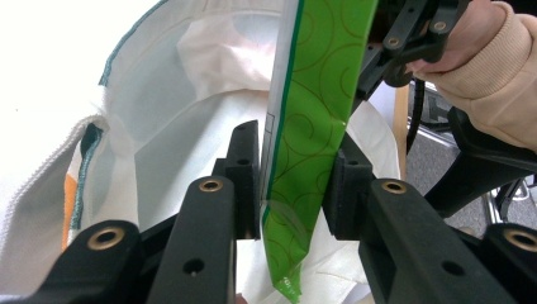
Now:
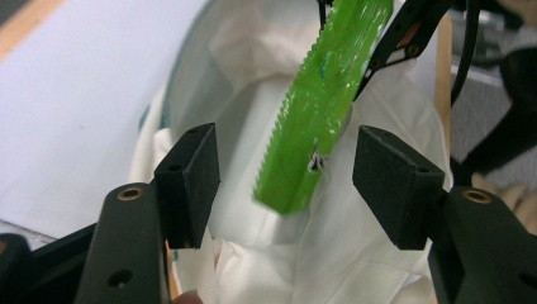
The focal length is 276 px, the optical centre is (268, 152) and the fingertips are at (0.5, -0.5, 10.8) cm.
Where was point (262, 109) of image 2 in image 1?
[225, 120]
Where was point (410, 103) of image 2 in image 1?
[369, 122]
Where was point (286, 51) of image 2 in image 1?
[256, 66]
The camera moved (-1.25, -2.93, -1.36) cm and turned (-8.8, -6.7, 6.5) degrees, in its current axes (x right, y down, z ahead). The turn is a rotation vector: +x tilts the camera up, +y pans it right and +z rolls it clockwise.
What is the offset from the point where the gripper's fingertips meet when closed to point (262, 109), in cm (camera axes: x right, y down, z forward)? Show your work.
Same point in image 1: (225, 120)
Lens distortion: small
Without the rotation = (225, 120) rotated by (8.8, 6.7, -6.5) degrees = (251, 80)
Parallax in y = 80 - 109 = -29 px
Pixels from centre = 80 - 152 = -72 px
Depth = (focal length * move down - pixels from centre * move ahead) / parallax = (276 * (-2.93) - (-72) * (-1.36)) / (-29) = (-808.68 - 97.92) / (-29) = -906.6 / (-29) = 31.3 cm
Right of the camera = (x - centre x) * depth / focal length = (262 - 268) * 31.3 / 276 = -0.7 cm
Down from the camera = (y - centre y) * depth / focal length = (109 - 152) * 31.3 / 276 = -4.9 cm
Offset = (right, down, depth) - fingertips = (-0.7, -4.9, 31.3) - (0.5, -0.5, 10.8) = (-1.2, -4.4, 20.5) cm
Would the fingertips close on that exact spot? no
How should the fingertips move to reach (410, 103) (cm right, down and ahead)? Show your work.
Same point in image 1: (369, 122)
Lens distortion: small
Without the rotation = (369, 122) rotated by (8.8, 6.7, -6.5) degrees = (405, 61)
Parallax in y = 61 - 103 = -42 px
Pixels from centre = 61 - 152 = -91 px
Depth = (focal length * move down - pixels from centre * move ahead) / parallax = (276 * (-2.93) - (-91) * (-1.36)) / (-42) = (-808.68 - 123.76) / (-42) = -932.44 / (-42) = 22.2 cm
Right of the camera: about 11.6 cm
Down from the camera: about -4.0 cm
Offset = (right, down, depth) - fingertips = (11.6, -4.0, 22.2) - (0.5, -0.5, 10.8) = (11.1, -3.5, 11.4) cm
Would the fingertips close on that exact spot? no
